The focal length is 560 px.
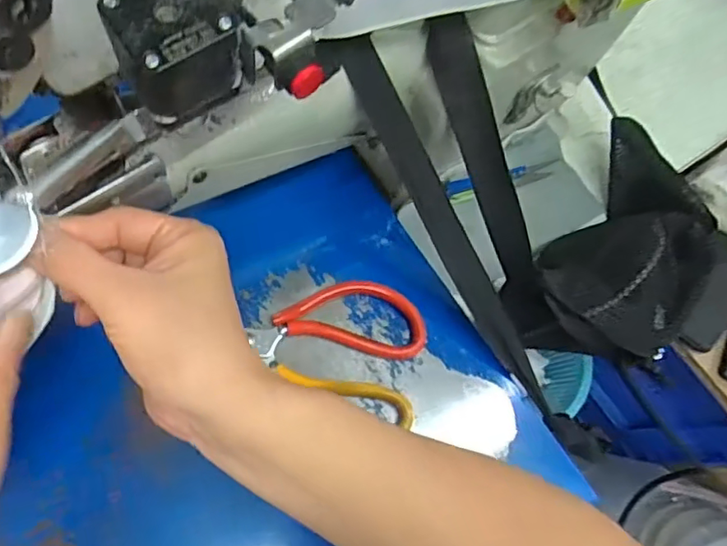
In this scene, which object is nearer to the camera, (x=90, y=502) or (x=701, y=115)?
(x=90, y=502)

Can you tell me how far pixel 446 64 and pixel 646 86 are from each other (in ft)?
1.036

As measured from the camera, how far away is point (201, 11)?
204 mm

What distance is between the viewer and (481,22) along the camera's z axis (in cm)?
33.4

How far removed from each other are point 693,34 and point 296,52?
0.494 m

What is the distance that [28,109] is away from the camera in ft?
0.900

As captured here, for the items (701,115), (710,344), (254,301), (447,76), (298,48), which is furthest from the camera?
(710,344)

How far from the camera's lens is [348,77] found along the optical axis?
0.329m

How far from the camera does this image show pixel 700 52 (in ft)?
1.895

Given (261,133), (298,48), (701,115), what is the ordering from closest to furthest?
(298,48), (261,133), (701,115)

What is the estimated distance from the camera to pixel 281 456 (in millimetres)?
248

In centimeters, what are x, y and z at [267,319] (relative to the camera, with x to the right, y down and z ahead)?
(-7.1, 3.4, 40.0)

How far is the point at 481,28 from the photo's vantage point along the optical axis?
0.336 metres

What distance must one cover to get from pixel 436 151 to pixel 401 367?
15.0 cm

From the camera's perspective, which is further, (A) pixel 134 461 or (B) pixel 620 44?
(B) pixel 620 44

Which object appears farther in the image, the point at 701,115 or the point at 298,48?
the point at 701,115

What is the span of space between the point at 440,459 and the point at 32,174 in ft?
0.774

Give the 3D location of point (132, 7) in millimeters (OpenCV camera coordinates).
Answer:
(-86, -98, 200)

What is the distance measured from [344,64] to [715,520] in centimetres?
95.8

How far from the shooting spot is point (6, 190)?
248mm

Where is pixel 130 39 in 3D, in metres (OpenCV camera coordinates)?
(-0.086, -0.086, 0.197)

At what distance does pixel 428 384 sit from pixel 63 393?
0.831 feet

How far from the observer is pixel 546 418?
0.421 metres
